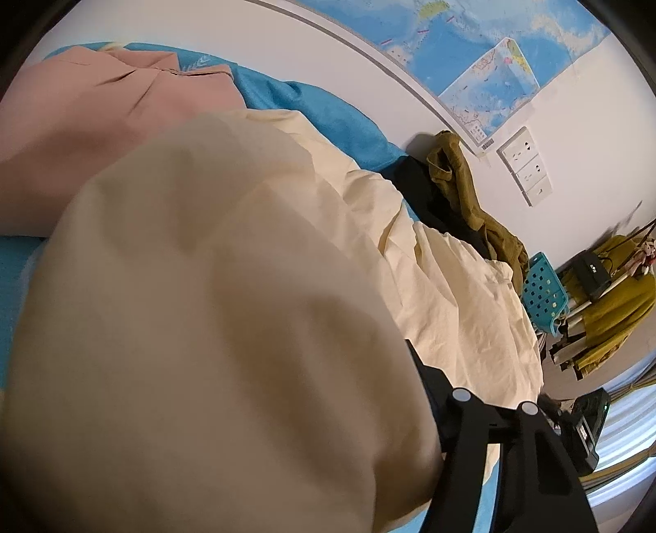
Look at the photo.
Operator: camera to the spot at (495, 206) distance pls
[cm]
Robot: The spot at (495, 206) sits about 47.0cm away.
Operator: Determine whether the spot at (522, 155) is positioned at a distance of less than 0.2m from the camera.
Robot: no
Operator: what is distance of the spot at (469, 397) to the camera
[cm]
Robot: That's 7.0cm.
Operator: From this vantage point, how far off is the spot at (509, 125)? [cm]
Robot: Close to 29.4cm.
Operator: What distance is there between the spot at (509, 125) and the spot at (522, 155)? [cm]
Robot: Roughly 9.0cm.
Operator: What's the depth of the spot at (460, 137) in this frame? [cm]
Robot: 33.1cm, roughly.
